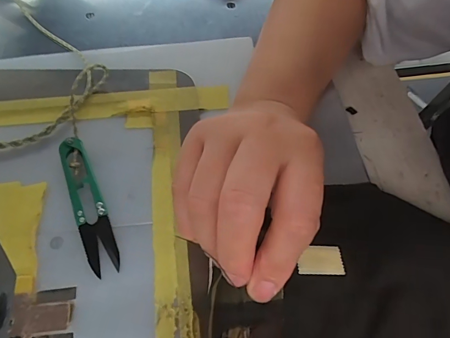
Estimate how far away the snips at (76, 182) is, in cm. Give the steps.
Edge pixels: (62, 142), (100, 277)
Real size ≈ 10.3 cm
Size in the image = √((100 − 62)² + (277 − 142)²) = 140 px
Focal length ≈ 340 px
Distance = focal length × real size / size in the image = 340 × 10.3 / 140 = 25.0 cm
